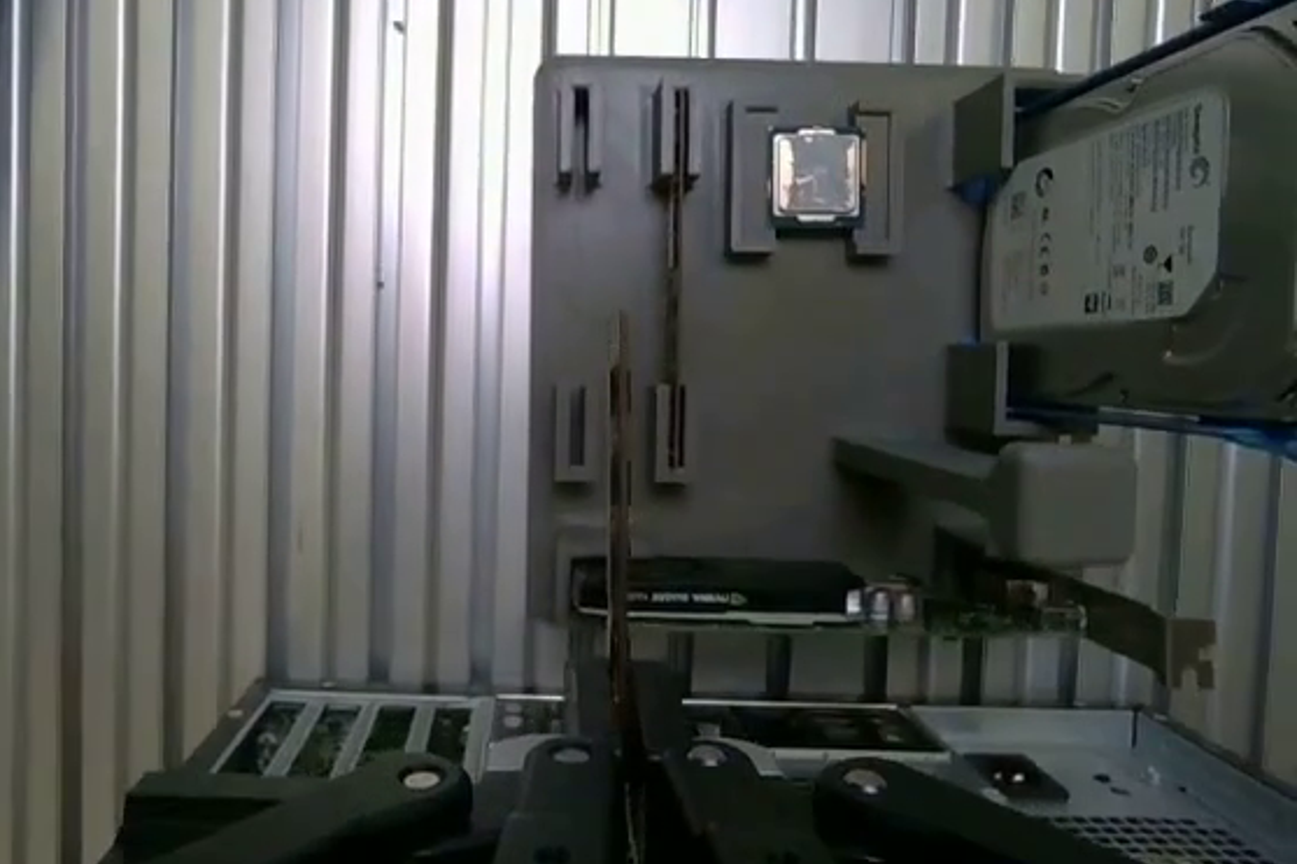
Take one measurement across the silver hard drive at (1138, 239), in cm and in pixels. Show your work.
True size ≈ 9.7 cm
Opposite edges: (1138, 73), (1138, 406)
Size in pixels = 406 - 73 = 333 px
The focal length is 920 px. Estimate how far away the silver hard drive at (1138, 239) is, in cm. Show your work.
Distance = focal length * true size / size in pixels = 920 * 9.7 / 333 = 26.8 cm
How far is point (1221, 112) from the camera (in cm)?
23.2
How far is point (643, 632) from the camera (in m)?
0.359
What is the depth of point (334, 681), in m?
0.357
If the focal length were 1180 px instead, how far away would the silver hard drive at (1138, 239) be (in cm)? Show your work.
Distance = focal length * true size / size in pixels = 1180 * 9.7 / 333 = 34.4 cm
